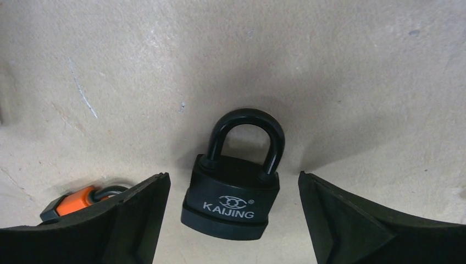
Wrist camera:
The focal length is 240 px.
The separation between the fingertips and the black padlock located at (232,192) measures 1.5 centimeters.
